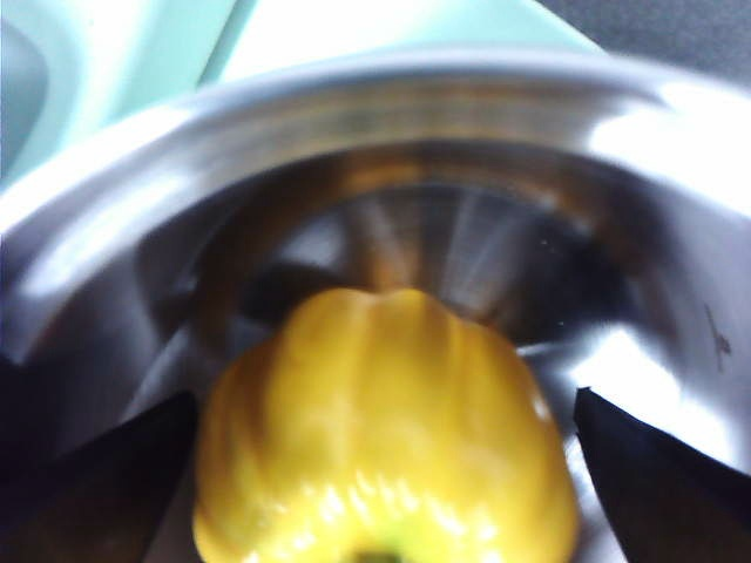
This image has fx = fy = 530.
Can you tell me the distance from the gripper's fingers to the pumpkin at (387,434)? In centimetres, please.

2.9 cm from the fingertips.

